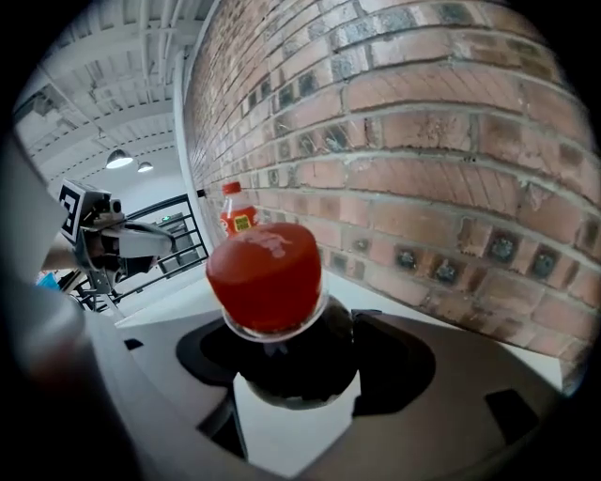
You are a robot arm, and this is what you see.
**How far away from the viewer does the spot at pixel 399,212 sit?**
~180 millimetres

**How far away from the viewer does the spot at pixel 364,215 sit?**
~223 millimetres

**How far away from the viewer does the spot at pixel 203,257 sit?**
~1626 millimetres

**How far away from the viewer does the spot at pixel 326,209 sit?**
~279 millimetres

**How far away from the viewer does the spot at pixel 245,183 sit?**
~506 millimetres

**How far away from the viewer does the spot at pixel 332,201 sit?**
~259 millimetres

